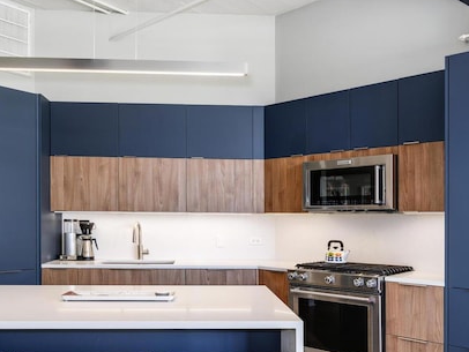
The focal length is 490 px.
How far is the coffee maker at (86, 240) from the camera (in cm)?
501.0
